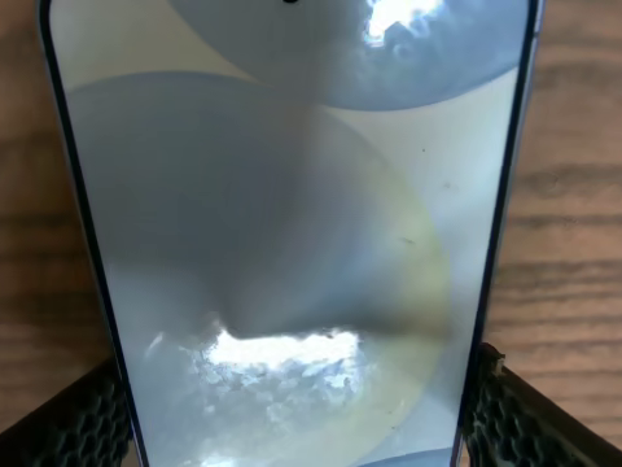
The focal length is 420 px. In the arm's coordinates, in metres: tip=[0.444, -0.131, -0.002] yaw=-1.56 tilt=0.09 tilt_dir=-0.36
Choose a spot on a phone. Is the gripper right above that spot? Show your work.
Phone: pixel (290, 130)
Going straight down, the gripper lands at: (278, 383)
Offset right in the picture ≈ 0.002 m
Offset up in the picture ≈ 0.057 m
Picture right, in the arm's axes = (cos(yaw), sin(yaw)) = (cos(-1.56), sin(-1.56)) = (0.011, -1.000)
Picture up, in the arm's axes = (-sin(yaw), cos(yaw)) = (1.000, 0.011)
Move = offset right × picture right + offset up × picture up = 0.002 × (0.011, -1.000) + 0.057 × (1.000, 0.011) = (0.057, -0.001) m
New position = tip + move = (0.444, -0.131) + (0.057, -0.001) = (0.501, -0.132) m
Distance to move = √(0.057² + (-0.001)²) = 0.057 m
Lined up (within 0.02 m)? 0.057 ≥ 0.02, so no
